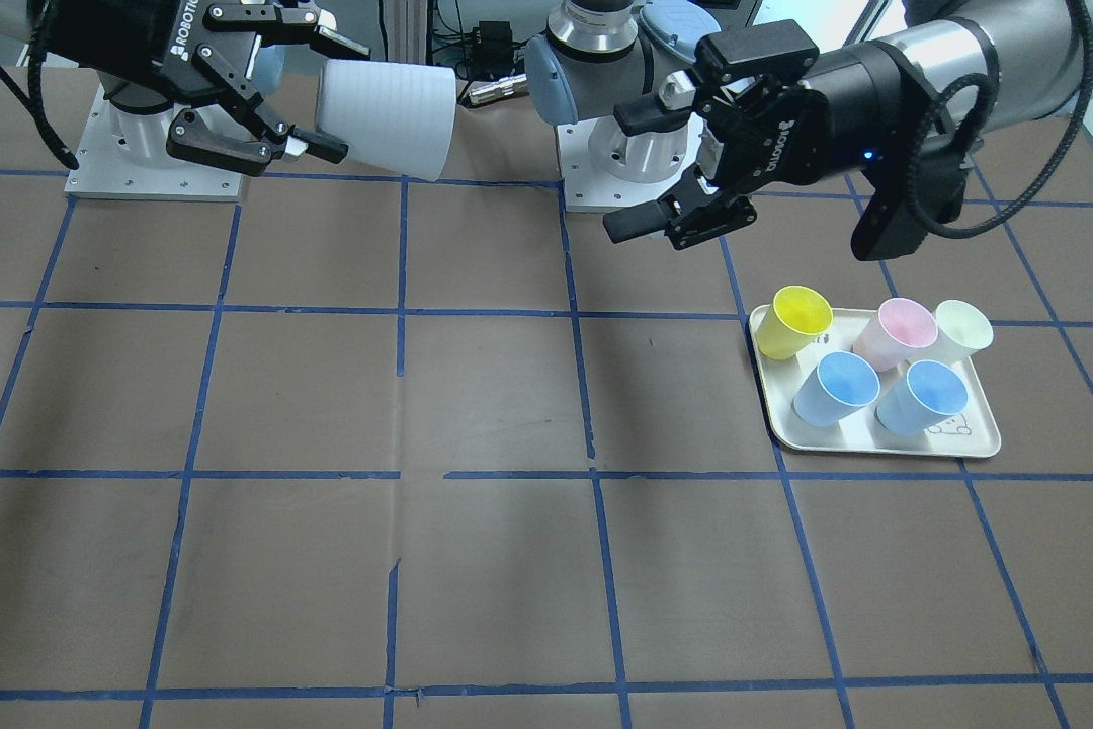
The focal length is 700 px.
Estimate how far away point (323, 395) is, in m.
0.90
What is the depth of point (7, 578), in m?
0.77
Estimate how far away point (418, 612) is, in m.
0.77
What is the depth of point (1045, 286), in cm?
104.1
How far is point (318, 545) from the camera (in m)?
0.80
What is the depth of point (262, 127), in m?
0.43
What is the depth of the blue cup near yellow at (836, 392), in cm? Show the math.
Opposite edges: (809, 423), (862, 361)
Actual size ≈ 9.9 cm
Size in pixels = sqrt((862 - 809)^2 + (423 - 361)^2) = 82 px
Distance = focal length * actual size / size in pixels = 700 * 9.9 / 82 = 84.5 cm
